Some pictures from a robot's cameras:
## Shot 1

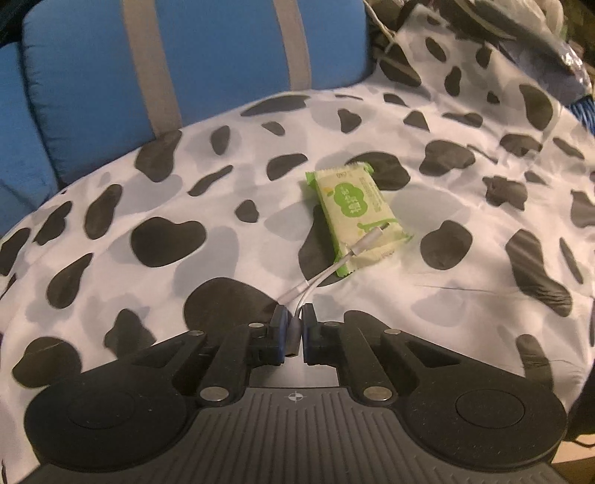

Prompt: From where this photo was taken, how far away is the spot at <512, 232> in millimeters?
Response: 198 mm.

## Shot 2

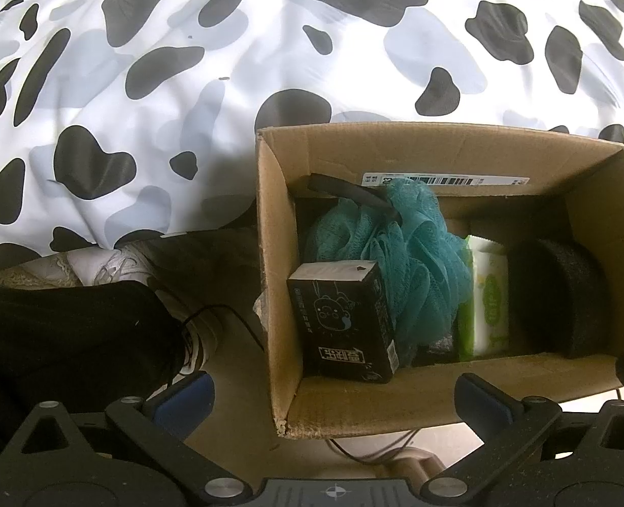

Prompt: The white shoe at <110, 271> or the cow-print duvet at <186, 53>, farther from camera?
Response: The white shoe.

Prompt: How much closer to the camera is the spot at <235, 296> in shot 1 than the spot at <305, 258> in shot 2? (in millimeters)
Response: 55 mm.

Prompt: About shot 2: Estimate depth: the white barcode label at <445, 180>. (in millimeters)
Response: 250 mm.

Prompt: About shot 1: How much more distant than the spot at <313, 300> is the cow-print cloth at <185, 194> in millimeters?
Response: 87 mm.

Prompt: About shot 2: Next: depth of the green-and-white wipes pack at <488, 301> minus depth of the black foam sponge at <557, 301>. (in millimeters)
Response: 51 mm.

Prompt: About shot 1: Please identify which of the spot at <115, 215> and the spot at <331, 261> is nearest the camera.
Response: The spot at <331, 261>.

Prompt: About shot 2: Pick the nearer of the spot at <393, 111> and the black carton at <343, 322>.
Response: The black carton at <343, 322>.

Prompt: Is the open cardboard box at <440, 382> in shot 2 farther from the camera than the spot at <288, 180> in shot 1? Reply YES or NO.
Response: NO.

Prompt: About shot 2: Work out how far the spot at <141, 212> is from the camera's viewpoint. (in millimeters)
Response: 281 mm.

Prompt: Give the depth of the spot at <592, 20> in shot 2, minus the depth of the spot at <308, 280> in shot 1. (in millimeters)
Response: 55 mm.

